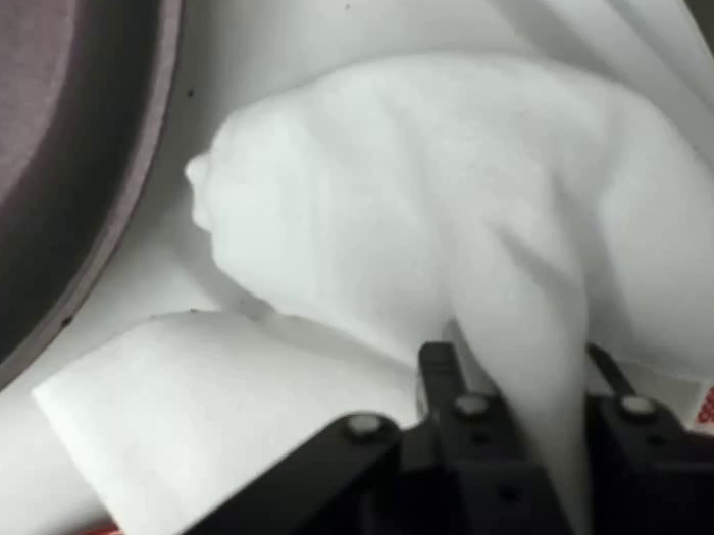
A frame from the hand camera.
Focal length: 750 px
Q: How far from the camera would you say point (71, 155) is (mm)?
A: 236 mm.
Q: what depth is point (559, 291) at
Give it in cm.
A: That's 15.3 cm.
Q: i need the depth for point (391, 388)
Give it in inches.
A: Somewhere near 6.8 in.
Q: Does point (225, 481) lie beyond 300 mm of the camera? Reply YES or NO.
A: NO.
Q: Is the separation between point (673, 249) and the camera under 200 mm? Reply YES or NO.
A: YES.
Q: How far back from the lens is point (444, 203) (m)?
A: 0.167 m, roughly.
